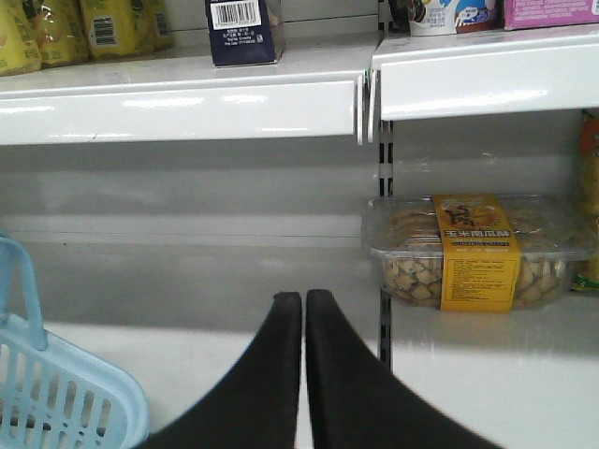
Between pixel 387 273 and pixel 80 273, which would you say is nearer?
pixel 387 273

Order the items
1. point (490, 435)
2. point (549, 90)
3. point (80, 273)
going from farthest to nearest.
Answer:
point (80, 273) → point (490, 435) → point (549, 90)

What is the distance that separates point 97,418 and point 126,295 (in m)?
0.254

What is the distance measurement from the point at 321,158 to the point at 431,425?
0.573 meters

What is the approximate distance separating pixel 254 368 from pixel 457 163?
22.06 inches

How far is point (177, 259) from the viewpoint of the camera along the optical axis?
0.701 m

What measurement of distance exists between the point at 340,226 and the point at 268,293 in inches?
5.79

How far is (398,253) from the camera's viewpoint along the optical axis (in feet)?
1.606

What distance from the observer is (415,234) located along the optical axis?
51.5cm

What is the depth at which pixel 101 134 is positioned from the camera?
278 millimetres

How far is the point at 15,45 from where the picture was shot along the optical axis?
0.398 meters

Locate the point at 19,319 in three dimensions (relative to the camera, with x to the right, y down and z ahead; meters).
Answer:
(-0.233, 0.092, 0.385)

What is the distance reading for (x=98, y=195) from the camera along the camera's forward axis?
28.95 inches

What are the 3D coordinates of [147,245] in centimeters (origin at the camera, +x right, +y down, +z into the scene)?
(-24.7, 6.1, 74.8)

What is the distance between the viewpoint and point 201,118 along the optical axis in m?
0.263

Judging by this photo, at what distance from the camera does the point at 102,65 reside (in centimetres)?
43.6

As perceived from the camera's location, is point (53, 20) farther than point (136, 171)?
No

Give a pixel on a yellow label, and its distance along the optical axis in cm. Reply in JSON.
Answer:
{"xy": [473, 253], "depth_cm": 46.7}
